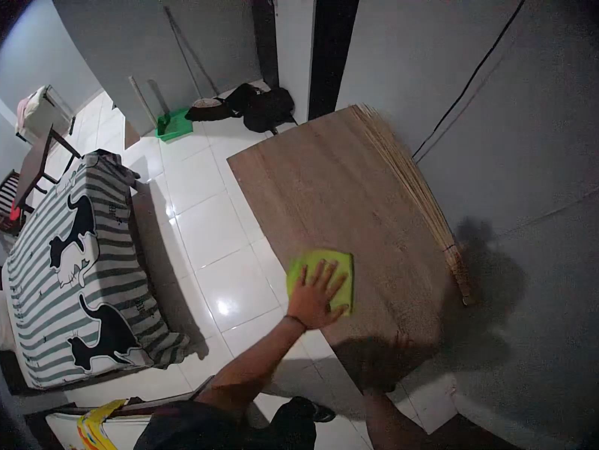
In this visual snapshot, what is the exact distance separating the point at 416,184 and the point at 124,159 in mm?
2183

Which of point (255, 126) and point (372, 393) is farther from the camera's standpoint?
point (255, 126)

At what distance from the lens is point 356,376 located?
1.637 feet

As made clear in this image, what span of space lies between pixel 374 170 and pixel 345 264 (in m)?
0.288

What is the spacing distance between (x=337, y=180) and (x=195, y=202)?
1187 mm

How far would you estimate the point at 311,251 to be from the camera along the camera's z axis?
0.573 m

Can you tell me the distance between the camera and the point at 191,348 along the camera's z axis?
1104mm

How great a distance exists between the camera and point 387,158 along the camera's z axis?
649 mm

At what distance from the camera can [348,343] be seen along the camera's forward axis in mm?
515

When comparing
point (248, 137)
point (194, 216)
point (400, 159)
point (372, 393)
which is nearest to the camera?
point (372, 393)

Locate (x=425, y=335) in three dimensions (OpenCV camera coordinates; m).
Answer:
(0.349, 0.309, 0.514)

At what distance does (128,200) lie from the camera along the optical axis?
1.218 m

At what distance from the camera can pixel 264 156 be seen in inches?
25.84

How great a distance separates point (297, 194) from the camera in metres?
0.615

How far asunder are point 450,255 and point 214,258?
125.5 cm

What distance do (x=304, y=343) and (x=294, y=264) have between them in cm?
87.0

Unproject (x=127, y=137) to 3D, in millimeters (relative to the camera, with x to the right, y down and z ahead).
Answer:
(-1658, -836, 1624)

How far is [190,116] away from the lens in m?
1.661

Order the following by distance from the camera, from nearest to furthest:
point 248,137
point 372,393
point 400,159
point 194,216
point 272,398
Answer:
point 372,393, point 400,159, point 272,398, point 194,216, point 248,137

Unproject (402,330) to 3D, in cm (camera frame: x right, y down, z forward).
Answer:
(26.9, 28.0, 51.8)

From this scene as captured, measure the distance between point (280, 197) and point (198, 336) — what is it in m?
1.083

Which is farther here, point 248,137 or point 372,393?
point 248,137
